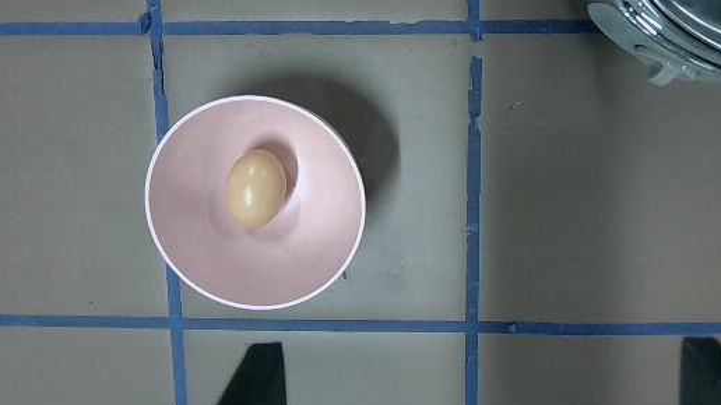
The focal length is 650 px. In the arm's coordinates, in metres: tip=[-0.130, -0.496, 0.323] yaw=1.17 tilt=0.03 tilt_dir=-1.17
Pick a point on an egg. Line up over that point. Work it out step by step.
Egg: pixel (257, 179)
Where the gripper would land: (454, 142)
Gap right in the image ≈ -0.142 m
Gap up in the image ≈ -0.018 m
Image right, in the arm's axes = (cos(yaw), sin(yaw)) = (cos(1.17), sin(1.17)) = (0.390, 0.921)
Image up, in the arm's axes = (-sin(yaw), cos(yaw)) = (-0.921, 0.390)
Move = gap right × image right + gap up × image up = -0.142 × (0.390, 0.921) + (-0.018) × (-0.921, 0.390) = (-0.039, -0.138) m
Goal = tip + move = (-0.130, -0.496) + (-0.039, -0.138) = (-0.169, -0.634) m
Length of the move = √((-0.039)² + (-0.138)²) = 0.143 m
Lined up already (within 0.02 m)? 0.143 ≥ 0.02, so no
